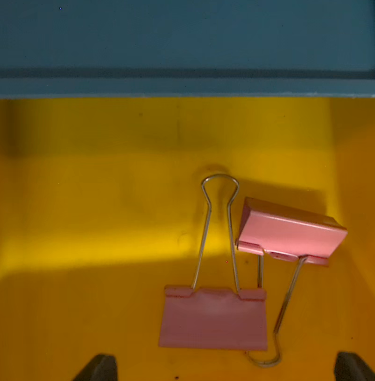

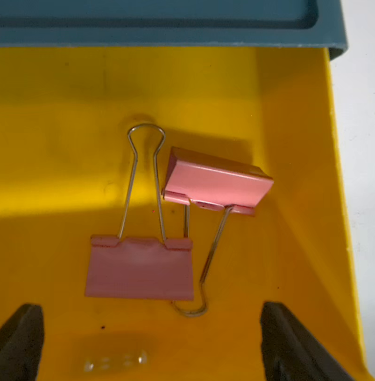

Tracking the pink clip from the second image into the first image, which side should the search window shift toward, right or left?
Right.
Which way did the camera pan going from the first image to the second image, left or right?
Right.
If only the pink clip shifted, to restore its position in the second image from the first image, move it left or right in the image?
Left.
